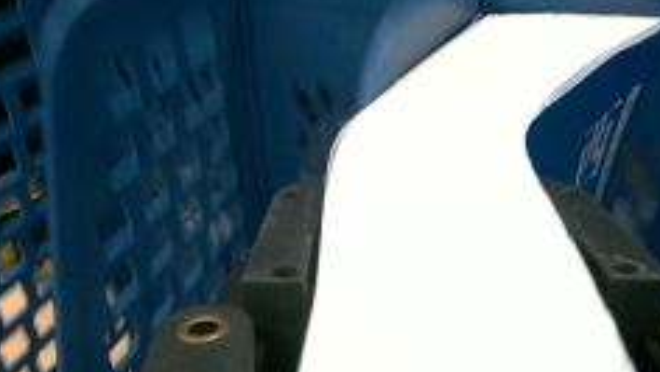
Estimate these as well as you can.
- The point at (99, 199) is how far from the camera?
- 16.2 cm
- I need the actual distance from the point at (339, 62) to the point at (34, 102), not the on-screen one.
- 12.4 cm
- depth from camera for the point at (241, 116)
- 22.2 cm
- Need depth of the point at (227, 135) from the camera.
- 21.7 cm
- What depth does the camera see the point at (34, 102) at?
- 24.3 cm
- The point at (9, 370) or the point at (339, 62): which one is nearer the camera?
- The point at (339, 62)
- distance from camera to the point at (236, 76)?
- 21.4 cm
